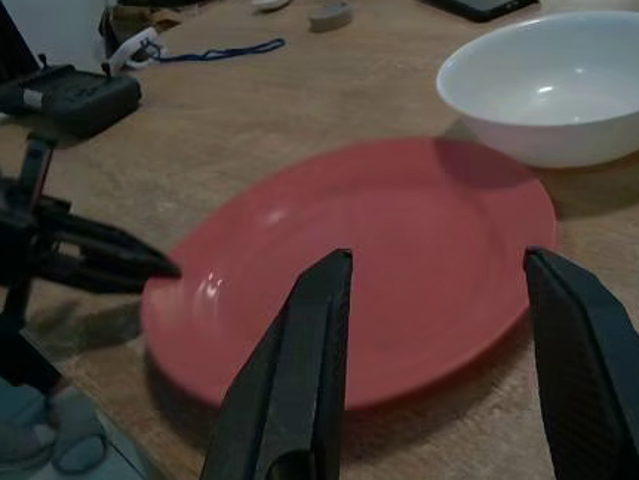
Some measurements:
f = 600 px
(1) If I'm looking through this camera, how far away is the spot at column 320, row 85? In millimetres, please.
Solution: 539 mm.
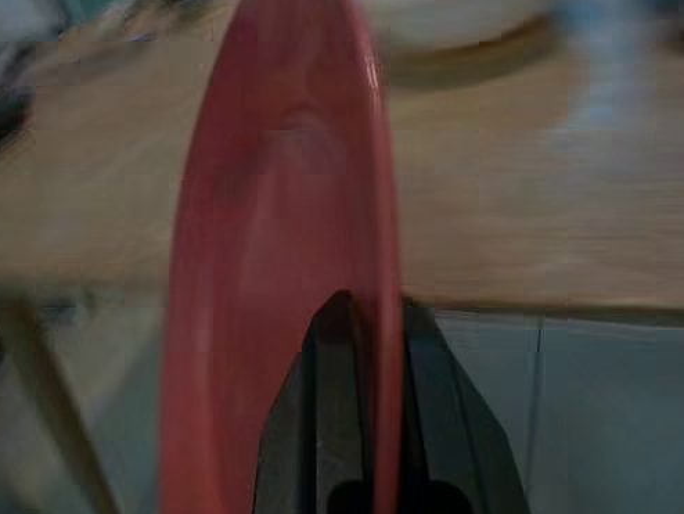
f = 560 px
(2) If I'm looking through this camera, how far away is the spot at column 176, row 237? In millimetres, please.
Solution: 215 mm.
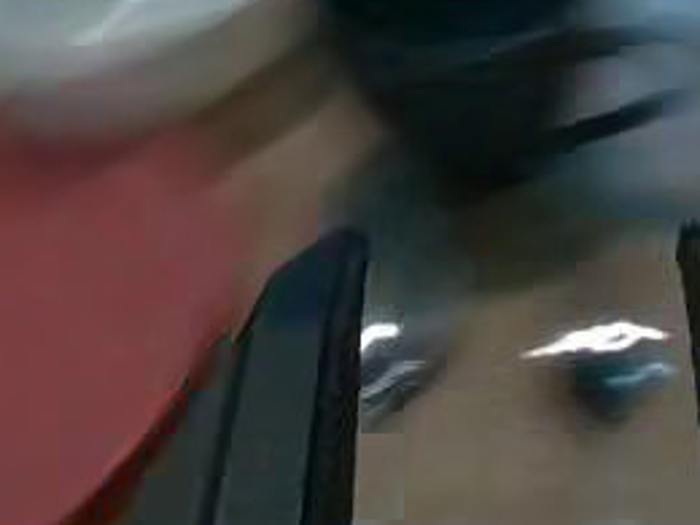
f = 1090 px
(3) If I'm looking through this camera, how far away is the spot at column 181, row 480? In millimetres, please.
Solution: 77 mm.
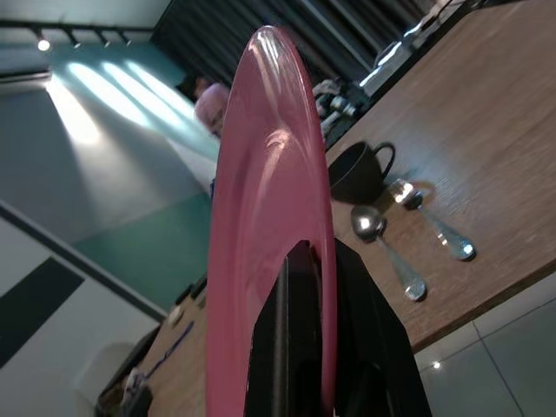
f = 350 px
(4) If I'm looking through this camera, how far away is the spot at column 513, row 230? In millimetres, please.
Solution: 254 mm.
